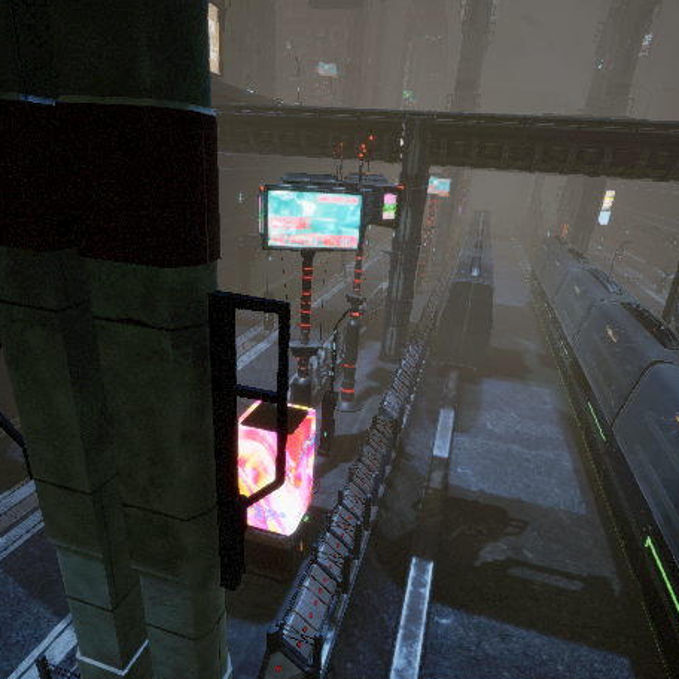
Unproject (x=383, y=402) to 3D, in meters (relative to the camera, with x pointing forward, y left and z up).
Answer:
(19.43, -1.79, -2.65)

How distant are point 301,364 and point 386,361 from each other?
12890 mm

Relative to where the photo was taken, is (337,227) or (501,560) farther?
(501,560)

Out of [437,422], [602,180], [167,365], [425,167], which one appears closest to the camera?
[167,365]

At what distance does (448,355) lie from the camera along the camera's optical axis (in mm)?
26799

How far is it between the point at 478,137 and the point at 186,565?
2173 cm

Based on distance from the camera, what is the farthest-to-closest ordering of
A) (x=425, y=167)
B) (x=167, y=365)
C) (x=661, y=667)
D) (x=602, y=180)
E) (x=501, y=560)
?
(x=602, y=180) → (x=425, y=167) → (x=501, y=560) → (x=661, y=667) → (x=167, y=365)

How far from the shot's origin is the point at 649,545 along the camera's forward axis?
12.0m

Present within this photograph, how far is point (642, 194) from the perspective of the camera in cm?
7553

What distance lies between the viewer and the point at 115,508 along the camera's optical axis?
17.3 feet

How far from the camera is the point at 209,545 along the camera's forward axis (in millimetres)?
4893

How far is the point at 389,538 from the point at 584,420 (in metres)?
10.8

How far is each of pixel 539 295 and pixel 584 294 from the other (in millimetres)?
11154

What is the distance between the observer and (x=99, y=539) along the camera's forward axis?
16.6 ft

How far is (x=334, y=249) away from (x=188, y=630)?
944 cm

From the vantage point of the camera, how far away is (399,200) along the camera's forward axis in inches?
708

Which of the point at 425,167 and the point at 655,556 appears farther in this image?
the point at 425,167

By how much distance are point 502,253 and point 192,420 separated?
247 ft

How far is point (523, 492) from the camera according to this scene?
18.0 meters

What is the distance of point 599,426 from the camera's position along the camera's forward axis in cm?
1778

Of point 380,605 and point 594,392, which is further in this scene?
point 594,392

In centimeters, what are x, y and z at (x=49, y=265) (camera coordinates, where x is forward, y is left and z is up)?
(407, 246, 61)

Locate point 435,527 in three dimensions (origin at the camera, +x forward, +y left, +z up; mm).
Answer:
(14682, -3032, -5990)
